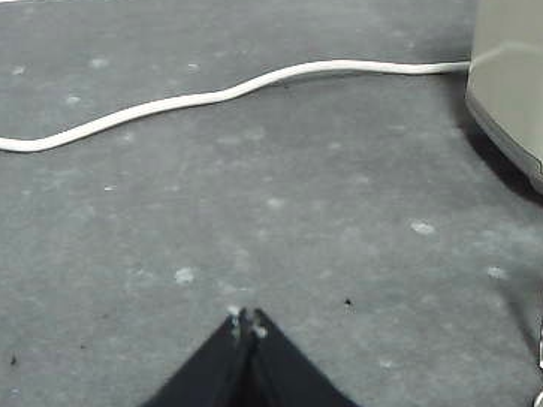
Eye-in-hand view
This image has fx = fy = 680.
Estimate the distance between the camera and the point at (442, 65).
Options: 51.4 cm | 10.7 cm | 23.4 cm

51.4 cm

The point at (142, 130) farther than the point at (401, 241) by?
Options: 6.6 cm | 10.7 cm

10.7 cm

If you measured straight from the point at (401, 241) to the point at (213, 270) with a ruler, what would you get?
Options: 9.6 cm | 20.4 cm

9.6 cm

